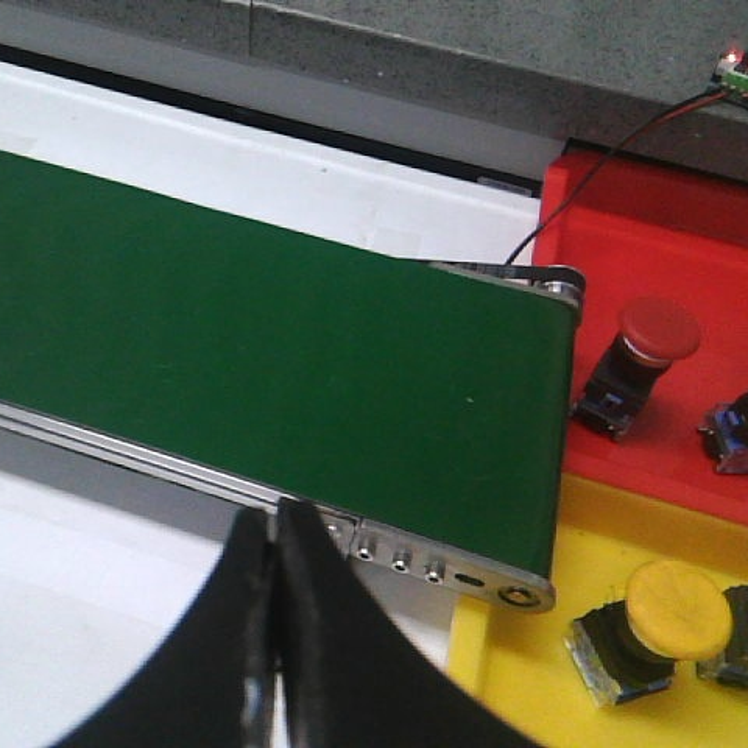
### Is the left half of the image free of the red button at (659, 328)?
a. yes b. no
a.

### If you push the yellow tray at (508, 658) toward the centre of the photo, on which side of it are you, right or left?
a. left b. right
b.

